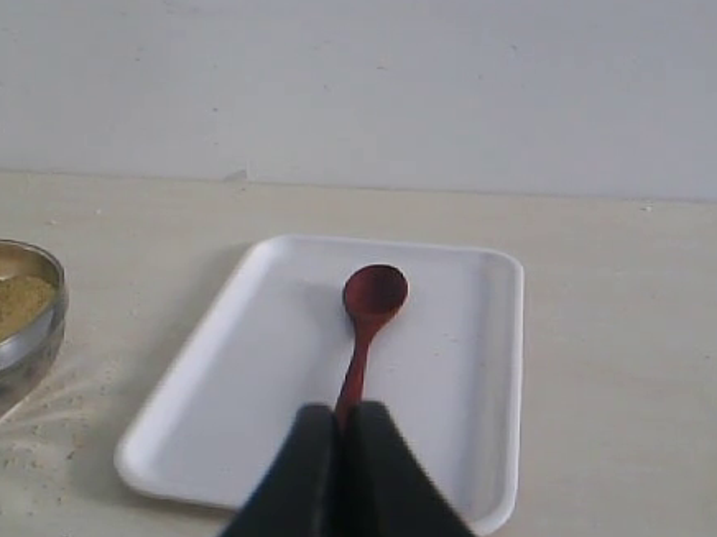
Looking at this photo, is the point at <204, 50> farther from the camera than the wooden spoon seen at <370, 296>?
yes

What's the depth of the point at <318, 485> in this frame? Round it.
around 9 centimeters

Is the distance from the camera to the tray seen at <234, 394> greater than the distance to the point at <383, 73>?
no

How far from the camera would you say the point at <194, 63> is? Round it.
around 67 centimeters

Find the distance between the point at <298, 508> and the camera. Round it.
around 9 centimeters

In terms of distance from the camera, by what margin does the point at <229, 128> exceed the point at <505, 472>? Round it.
around 30 centimeters

